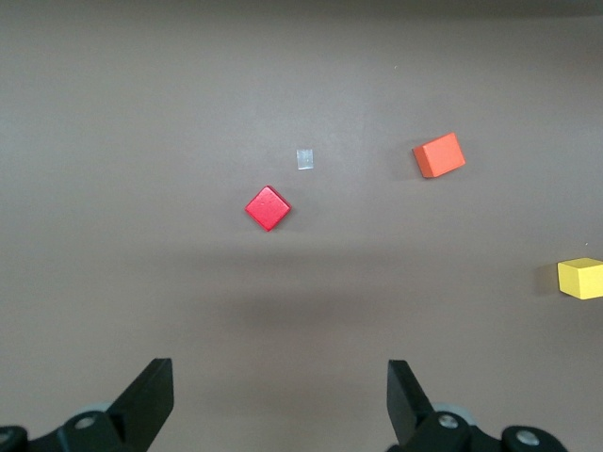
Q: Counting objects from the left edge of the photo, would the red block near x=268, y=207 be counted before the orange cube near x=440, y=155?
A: Yes
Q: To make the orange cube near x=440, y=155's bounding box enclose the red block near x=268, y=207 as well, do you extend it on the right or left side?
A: Left
